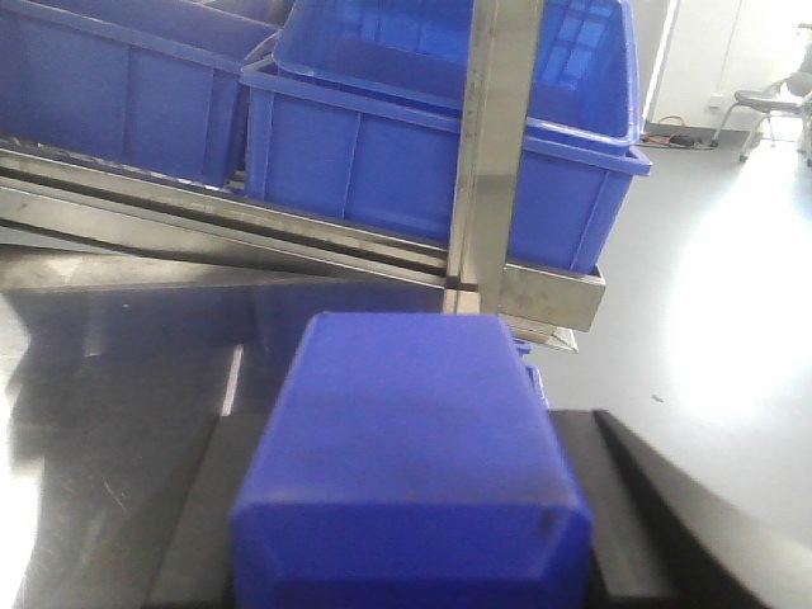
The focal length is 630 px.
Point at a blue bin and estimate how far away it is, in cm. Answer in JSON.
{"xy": [131, 83], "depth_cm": 76.3}
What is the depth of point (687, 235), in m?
3.117
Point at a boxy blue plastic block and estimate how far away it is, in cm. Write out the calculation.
Pixel: (410, 482)
Edge pixels: (253, 461), (566, 461)
Span in pixels = 566 − 253 = 313 px
Actual span ≈ 3.8 cm
Depth = focal length × actual span / span in pixels = 630 × 3.8 / 313 = 7.6 cm
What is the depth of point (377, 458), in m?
0.077
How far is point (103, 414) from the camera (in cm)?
47.0
